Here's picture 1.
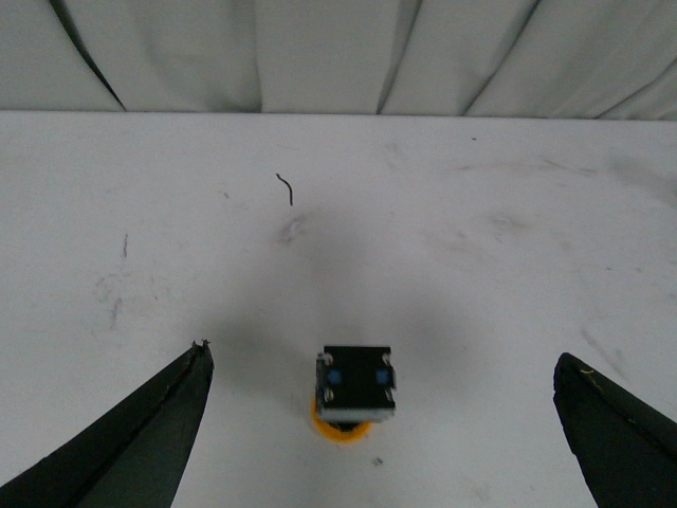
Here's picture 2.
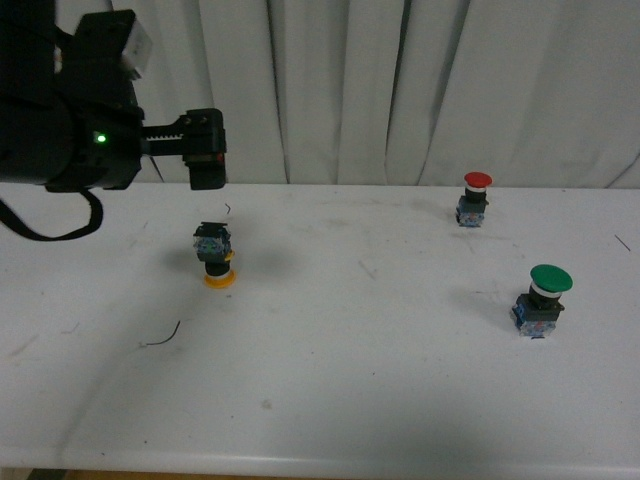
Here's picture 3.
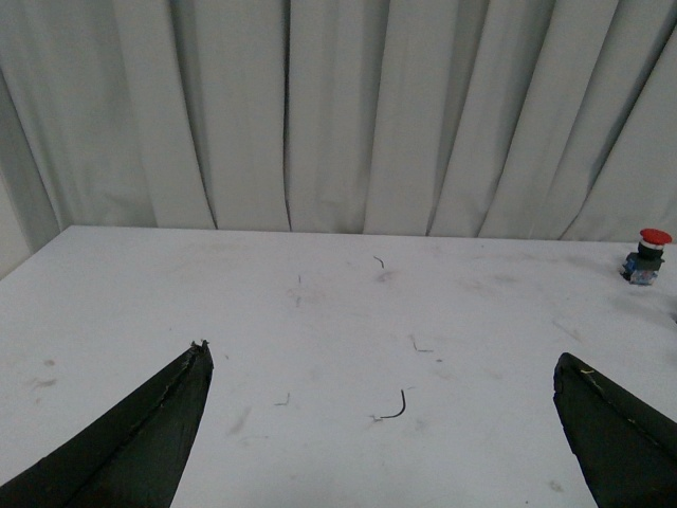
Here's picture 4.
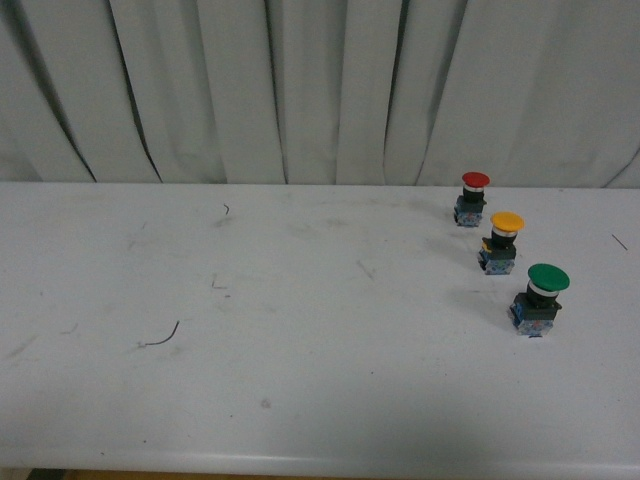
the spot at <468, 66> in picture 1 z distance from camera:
34.1 cm
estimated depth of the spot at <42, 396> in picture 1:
24.4 cm
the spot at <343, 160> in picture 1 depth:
36.1 cm
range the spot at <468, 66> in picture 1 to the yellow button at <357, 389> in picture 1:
28.2 cm
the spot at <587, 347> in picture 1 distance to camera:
29.2 cm
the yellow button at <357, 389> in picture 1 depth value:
18.7 cm
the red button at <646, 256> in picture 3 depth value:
58.7 cm
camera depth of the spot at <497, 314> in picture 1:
29.8 cm
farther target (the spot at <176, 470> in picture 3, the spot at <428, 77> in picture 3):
the spot at <428, 77> in picture 3
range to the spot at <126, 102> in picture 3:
57.7 cm
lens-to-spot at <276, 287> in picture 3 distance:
56.8 cm
